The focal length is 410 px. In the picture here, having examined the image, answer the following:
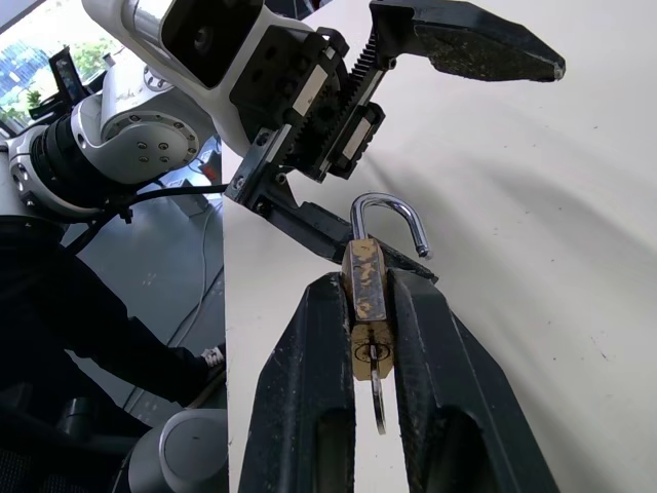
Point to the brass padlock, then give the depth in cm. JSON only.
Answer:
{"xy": [365, 290], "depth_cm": 8.7}

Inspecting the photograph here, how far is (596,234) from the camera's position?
17.8cm

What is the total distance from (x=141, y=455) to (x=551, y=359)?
1.099ft

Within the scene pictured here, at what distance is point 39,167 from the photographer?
0.820 feet

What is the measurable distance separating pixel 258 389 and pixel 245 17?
133 millimetres

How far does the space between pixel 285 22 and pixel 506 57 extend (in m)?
0.081

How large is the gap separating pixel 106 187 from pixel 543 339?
0.260 meters

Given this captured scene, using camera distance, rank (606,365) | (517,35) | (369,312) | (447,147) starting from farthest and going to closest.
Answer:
1. (447,147)
2. (606,365)
3. (517,35)
4. (369,312)

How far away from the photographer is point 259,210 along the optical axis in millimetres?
157

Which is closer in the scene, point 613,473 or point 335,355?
point 335,355

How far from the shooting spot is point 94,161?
0.782 feet

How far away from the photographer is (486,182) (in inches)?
9.00

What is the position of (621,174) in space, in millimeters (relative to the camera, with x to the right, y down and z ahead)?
(141, -34, 190)

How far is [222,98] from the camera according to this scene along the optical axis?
6.10 inches

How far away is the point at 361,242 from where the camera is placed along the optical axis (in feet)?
0.326

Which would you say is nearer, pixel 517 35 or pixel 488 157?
pixel 517 35

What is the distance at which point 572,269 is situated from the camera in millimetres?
173

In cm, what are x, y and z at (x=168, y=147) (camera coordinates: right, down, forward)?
(-9.1, -5.8, 23.7)
